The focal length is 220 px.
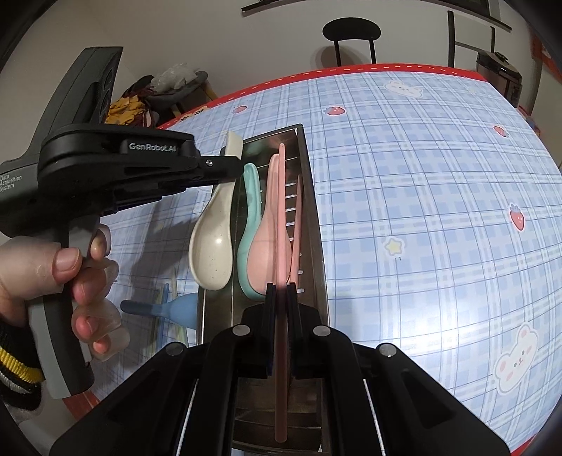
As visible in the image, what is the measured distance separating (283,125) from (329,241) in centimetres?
19.2

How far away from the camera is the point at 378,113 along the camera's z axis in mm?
237

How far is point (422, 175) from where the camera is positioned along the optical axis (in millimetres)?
180

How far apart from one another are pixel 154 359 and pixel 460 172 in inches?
11.21

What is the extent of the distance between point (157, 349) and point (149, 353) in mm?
18

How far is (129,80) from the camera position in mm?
799

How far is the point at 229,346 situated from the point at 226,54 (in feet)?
4.09

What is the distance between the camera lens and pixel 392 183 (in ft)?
0.62

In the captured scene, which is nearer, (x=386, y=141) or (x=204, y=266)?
(x=204, y=266)

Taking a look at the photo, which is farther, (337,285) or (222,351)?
(337,285)

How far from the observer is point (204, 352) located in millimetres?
71

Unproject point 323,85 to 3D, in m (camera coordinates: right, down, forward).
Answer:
(0.078, -0.261, 0.310)

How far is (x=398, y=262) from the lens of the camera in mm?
156

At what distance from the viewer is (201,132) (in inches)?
13.99

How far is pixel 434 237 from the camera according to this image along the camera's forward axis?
0.498ft

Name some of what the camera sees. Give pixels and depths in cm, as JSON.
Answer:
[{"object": "tray", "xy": [314, 225], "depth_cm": 14.9}, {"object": "cream spoon", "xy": [213, 246], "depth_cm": 15.8}, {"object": "blue spoon", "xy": [176, 309], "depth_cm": 18.2}]

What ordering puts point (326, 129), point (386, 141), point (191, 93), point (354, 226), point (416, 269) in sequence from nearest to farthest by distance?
point (416, 269)
point (354, 226)
point (386, 141)
point (326, 129)
point (191, 93)

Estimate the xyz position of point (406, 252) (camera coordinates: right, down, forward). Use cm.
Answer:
(10.5, 1.5, 15.7)
